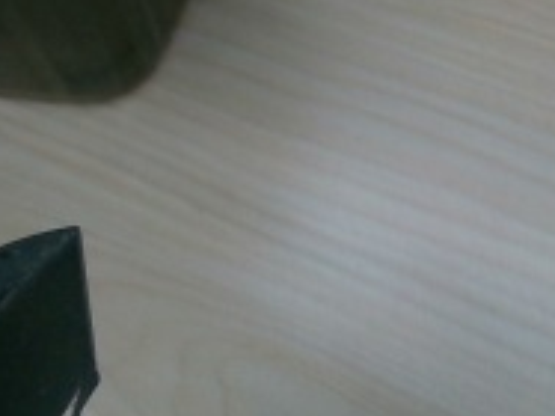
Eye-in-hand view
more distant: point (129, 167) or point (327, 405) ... point (129, 167)
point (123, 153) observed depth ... 23.3 cm
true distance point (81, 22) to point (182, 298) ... 9.6 cm
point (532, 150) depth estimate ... 21.4 cm
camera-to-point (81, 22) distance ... 21.5 cm
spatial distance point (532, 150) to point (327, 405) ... 11.0 cm
